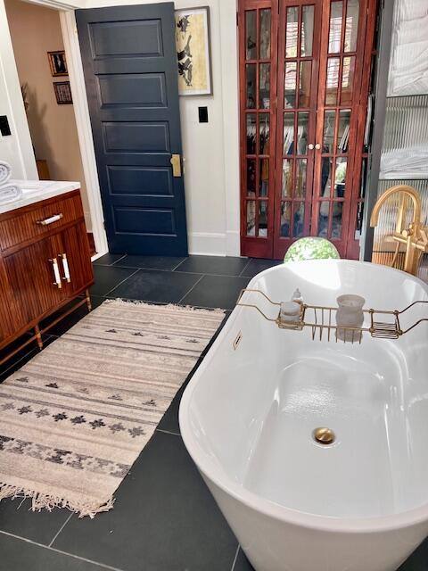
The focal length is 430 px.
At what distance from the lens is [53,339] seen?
8.97ft

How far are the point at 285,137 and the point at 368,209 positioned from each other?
1.26 meters

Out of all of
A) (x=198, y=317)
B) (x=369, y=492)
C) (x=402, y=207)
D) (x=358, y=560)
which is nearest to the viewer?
(x=358, y=560)

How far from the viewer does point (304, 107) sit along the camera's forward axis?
3.30 meters

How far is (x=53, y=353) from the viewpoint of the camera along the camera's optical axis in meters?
2.55

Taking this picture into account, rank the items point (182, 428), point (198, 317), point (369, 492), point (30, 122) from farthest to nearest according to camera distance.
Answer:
point (30, 122) > point (198, 317) > point (369, 492) > point (182, 428)

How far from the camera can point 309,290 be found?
2.52 m

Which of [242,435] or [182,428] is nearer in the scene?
[182,428]

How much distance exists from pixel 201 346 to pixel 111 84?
2359 millimetres

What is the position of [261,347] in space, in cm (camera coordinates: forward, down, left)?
(210, 31, -23)

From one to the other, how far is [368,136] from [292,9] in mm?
1086

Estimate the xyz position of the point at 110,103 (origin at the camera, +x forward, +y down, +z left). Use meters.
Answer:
(3.59, -1.53, 0.87)

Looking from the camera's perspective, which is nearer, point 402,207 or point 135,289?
point 402,207

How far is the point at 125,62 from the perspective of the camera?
3.41 meters

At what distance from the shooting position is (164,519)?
1529 millimetres

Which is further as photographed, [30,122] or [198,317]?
[30,122]

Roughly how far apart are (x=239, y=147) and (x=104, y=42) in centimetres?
134

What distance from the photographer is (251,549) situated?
1.17 m

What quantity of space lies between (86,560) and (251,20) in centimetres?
346

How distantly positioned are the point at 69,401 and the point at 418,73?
2.38 meters

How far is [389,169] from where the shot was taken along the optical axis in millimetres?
2320

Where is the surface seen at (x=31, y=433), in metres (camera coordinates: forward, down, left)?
(1.94, 0.67, 0.83)

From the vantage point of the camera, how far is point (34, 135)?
4535 millimetres
